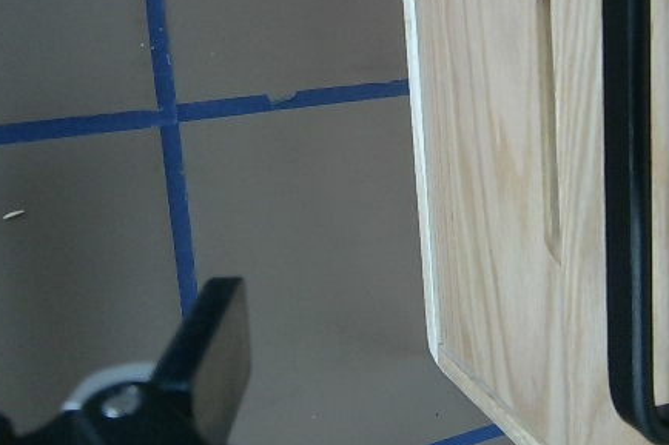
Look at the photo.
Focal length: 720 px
(1) Would the long black metal bar handle at x=628, y=143 remain out ahead of the end effector after it moves 2 centimeters forward? Answer yes or no.
Solution: Yes
